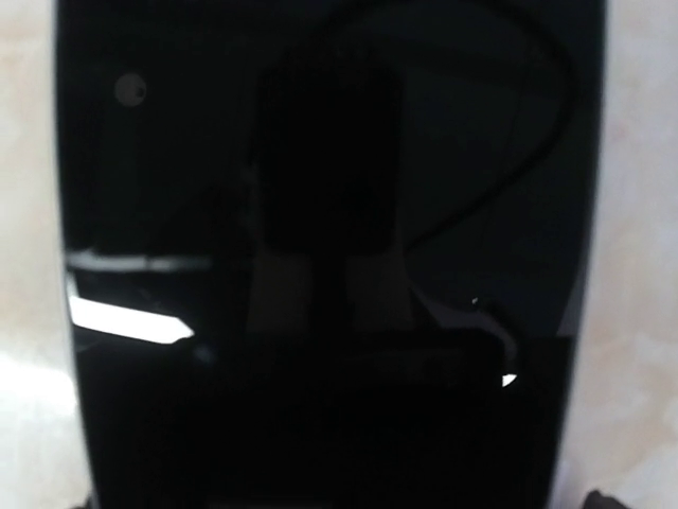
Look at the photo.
The phone @ (328, 212) is less than 5 cm from camera, true? Answer in JSON.
Answer: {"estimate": false}
Tell me if the surface at (434, 51) is nearer to the camera than 3.5 cm. Answer in JSON.
Answer: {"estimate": false}
How distant is the surface at (581, 155) from the surface at (416, 364) in cm? Answer in JSON.
Answer: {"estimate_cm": 4.5}
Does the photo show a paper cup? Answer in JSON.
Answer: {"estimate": false}
